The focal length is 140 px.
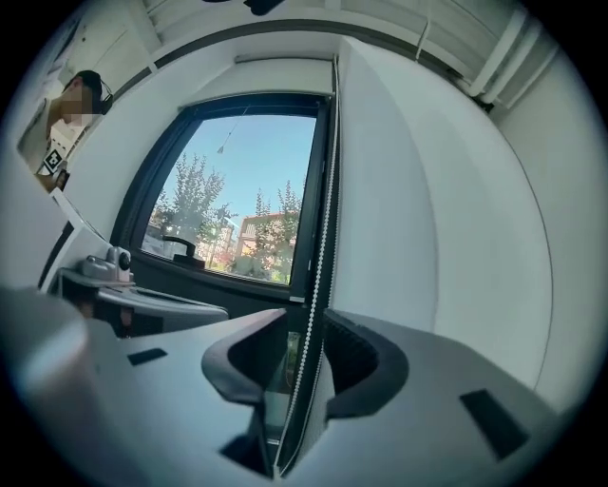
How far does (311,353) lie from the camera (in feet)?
0.759

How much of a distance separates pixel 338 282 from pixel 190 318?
213 mm

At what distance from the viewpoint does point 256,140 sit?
1.494 ft

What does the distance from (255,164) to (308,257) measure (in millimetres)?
359

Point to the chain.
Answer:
(326, 219)

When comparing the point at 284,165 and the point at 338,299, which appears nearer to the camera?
the point at 338,299

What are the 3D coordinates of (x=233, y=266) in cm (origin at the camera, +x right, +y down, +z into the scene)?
(-19.1, 6.8, 36.1)

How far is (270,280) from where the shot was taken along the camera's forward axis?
0.352 meters

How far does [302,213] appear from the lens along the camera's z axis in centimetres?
34.0

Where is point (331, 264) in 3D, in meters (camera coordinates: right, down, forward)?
(0.052, 0.045, 0.273)

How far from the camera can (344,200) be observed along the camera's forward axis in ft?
0.908

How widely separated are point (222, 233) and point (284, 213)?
0.188m

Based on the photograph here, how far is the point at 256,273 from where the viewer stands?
35.6 cm

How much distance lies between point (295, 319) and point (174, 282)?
0.320 metres

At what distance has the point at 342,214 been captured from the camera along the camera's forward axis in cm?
27.6

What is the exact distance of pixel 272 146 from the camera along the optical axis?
44.9 centimetres

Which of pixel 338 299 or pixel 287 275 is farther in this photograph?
pixel 287 275
